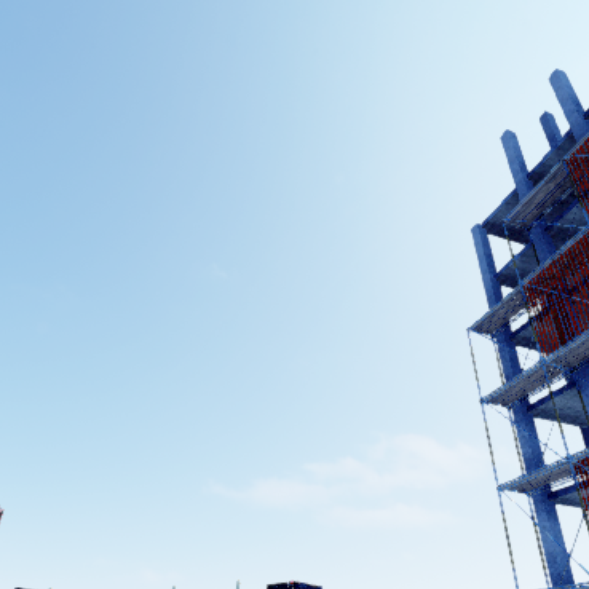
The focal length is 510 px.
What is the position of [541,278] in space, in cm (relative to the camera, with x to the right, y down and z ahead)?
(1061, -65, 2185)

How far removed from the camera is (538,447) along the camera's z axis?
22.9 metres

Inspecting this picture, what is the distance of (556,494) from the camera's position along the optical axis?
21130 millimetres

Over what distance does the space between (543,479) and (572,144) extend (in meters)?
16.7

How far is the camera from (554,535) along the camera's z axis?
20.5 m

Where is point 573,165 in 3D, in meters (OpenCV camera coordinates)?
(11.79, -5.41, 21.68)

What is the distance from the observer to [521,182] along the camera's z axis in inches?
1101

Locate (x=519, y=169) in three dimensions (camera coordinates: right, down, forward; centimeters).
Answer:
(1245, -682, 2839)

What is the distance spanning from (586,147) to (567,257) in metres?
4.68

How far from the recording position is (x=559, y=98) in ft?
87.4

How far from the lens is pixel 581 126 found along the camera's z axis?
24580mm

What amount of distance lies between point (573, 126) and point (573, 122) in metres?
0.28

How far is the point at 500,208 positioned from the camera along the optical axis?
2975 centimetres

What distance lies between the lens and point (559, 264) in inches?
830

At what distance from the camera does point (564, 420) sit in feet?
79.9
